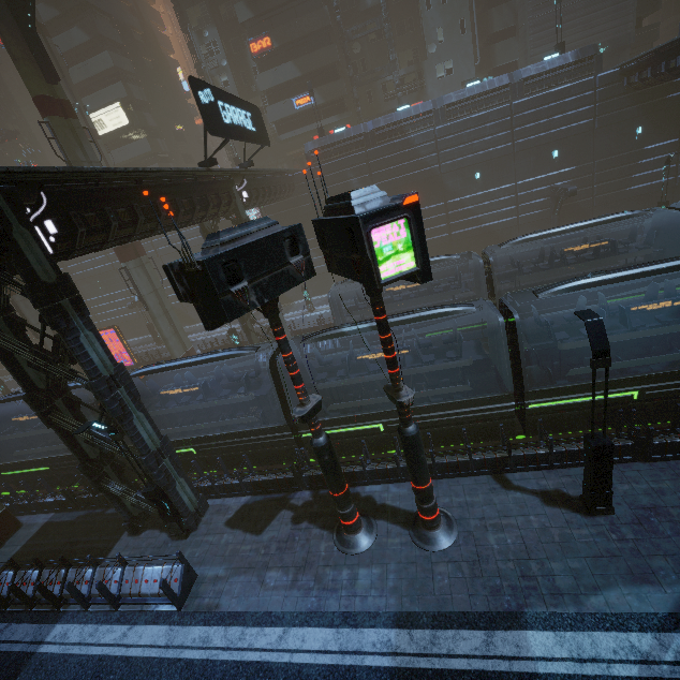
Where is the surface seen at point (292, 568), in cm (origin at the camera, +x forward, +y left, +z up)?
(1038, 144, -692)

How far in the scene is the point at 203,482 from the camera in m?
14.2

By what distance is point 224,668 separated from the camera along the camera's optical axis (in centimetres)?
855

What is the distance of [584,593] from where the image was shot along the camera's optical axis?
26.0ft

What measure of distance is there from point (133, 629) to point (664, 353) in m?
19.6

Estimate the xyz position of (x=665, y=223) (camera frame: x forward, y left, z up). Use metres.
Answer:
(15.76, -15.00, 5.36)

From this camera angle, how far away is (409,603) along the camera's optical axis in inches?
343

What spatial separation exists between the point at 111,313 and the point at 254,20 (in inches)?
1402

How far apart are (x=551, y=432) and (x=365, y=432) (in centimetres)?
670

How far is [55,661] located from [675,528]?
1721 cm

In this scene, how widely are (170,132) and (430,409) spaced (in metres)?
55.1

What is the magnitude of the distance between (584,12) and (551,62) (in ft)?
42.8

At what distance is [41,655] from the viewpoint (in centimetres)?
1012

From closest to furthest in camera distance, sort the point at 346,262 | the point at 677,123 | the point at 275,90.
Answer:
the point at 346,262, the point at 677,123, the point at 275,90

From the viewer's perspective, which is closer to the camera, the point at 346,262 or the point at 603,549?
the point at 346,262

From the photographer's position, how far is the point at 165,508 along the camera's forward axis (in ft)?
40.7

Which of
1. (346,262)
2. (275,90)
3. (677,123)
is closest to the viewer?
(346,262)

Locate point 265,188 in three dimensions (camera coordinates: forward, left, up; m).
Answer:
(24.45, 5.31, 10.81)

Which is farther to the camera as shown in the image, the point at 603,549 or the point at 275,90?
the point at 275,90

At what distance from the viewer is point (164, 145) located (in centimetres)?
4632

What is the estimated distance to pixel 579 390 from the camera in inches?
441

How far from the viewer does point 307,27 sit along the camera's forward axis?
3457 centimetres

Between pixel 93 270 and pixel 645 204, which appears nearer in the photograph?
pixel 645 204
